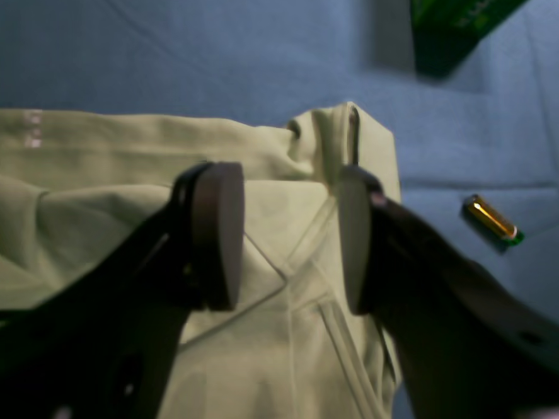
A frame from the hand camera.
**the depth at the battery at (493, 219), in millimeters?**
256 mm

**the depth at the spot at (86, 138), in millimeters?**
204 mm

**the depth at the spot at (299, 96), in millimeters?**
247 mm

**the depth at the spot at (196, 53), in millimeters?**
235 mm

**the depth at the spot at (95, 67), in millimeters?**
219 mm

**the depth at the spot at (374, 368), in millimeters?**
213 mm

